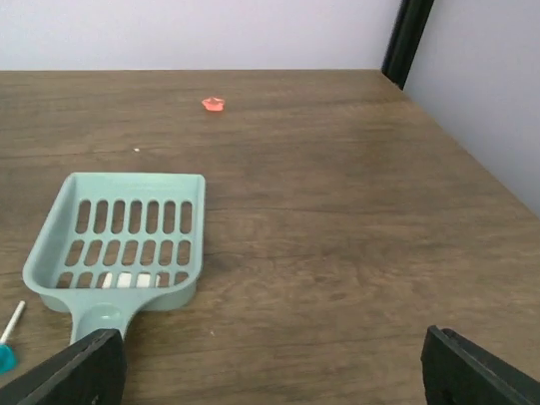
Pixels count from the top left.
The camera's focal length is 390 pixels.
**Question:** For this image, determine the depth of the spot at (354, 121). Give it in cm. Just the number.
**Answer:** 40.2

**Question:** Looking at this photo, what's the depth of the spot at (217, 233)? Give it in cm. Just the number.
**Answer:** 25.8

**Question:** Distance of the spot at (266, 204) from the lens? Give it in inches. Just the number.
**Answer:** 11.2

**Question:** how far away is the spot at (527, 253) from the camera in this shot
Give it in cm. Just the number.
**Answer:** 27.2

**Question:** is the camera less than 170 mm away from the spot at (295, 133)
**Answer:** no

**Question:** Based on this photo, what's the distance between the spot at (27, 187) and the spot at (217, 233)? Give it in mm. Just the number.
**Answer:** 143

